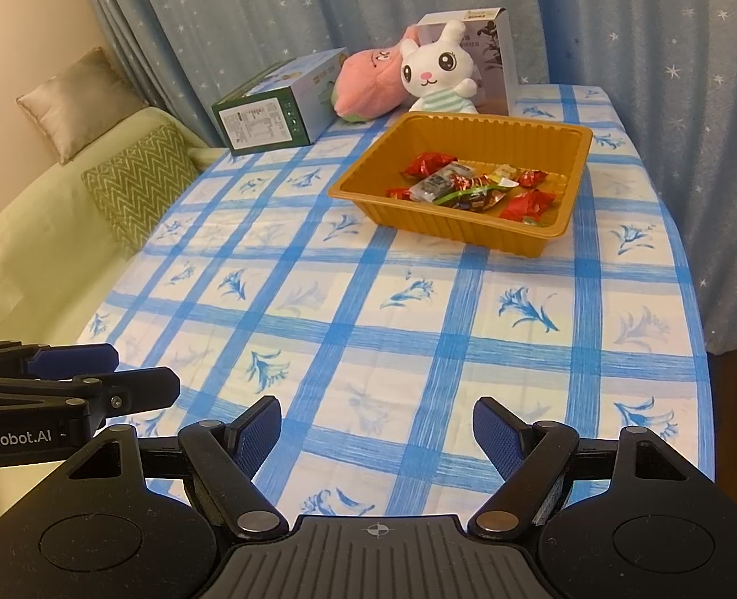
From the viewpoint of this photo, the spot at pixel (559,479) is 2.7 inches away.
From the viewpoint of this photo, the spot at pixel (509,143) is 19.3 inches away.
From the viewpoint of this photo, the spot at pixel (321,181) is 24.5 inches away.
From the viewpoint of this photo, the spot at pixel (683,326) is 11.5 inches away.
